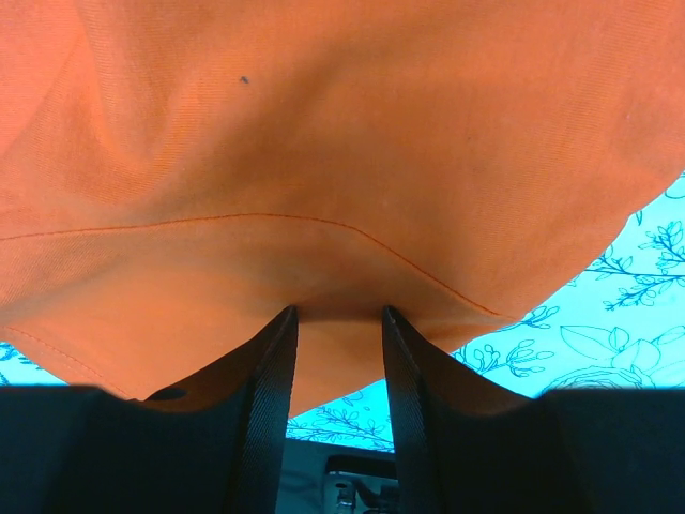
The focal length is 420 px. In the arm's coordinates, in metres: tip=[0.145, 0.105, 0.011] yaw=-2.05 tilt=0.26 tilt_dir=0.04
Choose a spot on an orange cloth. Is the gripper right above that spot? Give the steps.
Orange cloth: pixel (217, 163)
Going straight down, the gripper lands at: (339, 314)
Offset right in the image ≈ -0.030 m
Offset up in the image ≈ 0.059 m
Image right, in the arm's axes = (cos(yaw), sin(yaw)) = (cos(-2.05), sin(-2.05)) = (-0.461, -0.887)
Image up, in the arm's axes = (-sin(yaw), cos(yaw)) = (0.887, -0.461)
Move = offset right * image right + offset up * image up = -0.030 * (-0.461, -0.887) + 0.059 * (0.887, -0.461) = (0.066, -0.001) m
Goal = tip + move = (0.145, 0.105) + (0.066, -0.001) = (0.211, 0.104) m
Length of the move = sqrt(0.066^2 + (-0.001)^2) = 0.066 m
Lined up (within 0.02 m)? 0.066 >= 0.02, so no
